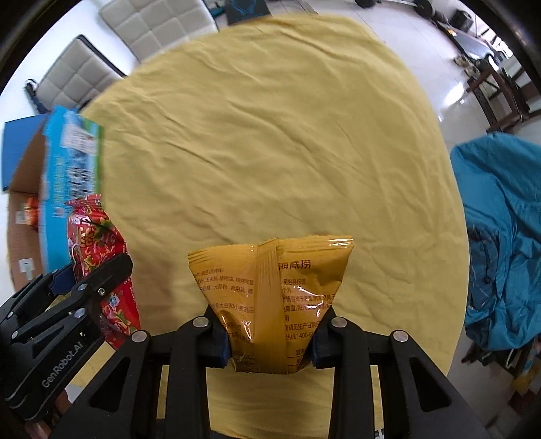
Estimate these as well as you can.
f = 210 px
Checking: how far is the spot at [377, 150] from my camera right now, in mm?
The camera is 171 mm from the spot at [377, 150].
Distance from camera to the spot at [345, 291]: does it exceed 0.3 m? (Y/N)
N.
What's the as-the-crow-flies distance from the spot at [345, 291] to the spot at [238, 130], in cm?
Estimated: 19.1 cm.
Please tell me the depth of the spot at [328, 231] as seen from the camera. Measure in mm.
I'd say 180 mm.
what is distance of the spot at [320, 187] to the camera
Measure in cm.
18.2 cm or so.
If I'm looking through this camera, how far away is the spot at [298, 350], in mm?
It's 73 mm away.
